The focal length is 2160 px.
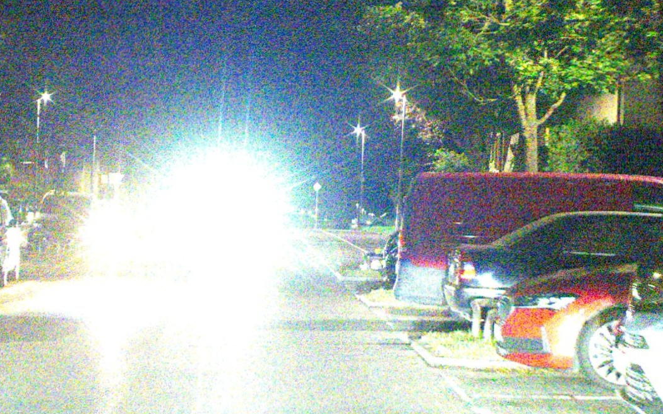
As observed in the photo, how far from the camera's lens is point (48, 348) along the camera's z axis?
2134 centimetres

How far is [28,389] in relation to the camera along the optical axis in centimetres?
1687

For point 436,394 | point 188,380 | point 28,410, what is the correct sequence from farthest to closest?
point 188,380
point 436,394
point 28,410

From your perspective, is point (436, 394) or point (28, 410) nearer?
point (28, 410)

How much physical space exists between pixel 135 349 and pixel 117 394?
5.07 m

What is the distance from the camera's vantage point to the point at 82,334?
23549 mm

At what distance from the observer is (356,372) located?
18.8 m

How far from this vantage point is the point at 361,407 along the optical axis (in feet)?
51.7

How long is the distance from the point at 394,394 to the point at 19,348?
5.88 m

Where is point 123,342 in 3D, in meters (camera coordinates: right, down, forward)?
(-2.18, 1.40, 22.53)

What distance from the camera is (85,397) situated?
54.1 feet

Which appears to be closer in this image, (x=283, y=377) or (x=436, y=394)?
(x=436, y=394)

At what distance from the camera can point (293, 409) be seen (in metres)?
15.6

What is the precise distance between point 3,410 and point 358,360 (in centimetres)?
548

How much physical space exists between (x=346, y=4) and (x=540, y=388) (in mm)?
27729

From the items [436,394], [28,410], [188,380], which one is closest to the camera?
[28,410]

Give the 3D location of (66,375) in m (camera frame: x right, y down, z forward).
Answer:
(-2.24, 1.42, 18.27)

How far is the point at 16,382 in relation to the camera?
17459mm

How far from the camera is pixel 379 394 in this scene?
1661 cm

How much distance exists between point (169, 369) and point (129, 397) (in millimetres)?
2466

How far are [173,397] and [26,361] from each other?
3.65m

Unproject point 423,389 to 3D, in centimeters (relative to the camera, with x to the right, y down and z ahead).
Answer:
(73, 144, 1717)

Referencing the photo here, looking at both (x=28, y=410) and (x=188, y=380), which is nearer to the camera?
(x=28, y=410)
